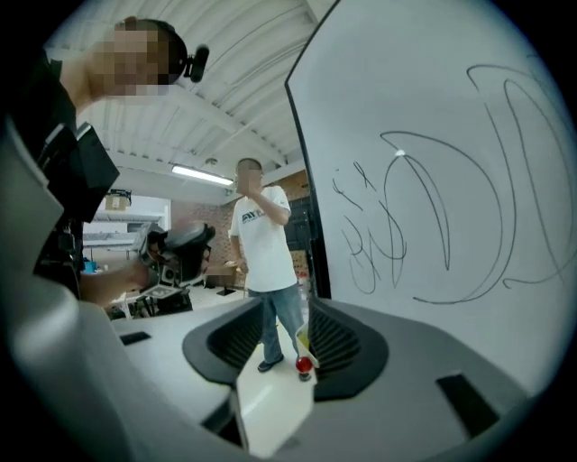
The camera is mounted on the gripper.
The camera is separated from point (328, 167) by 25 centimeters.
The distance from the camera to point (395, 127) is 12 centimeters.
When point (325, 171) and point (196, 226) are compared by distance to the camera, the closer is point (196, 226).
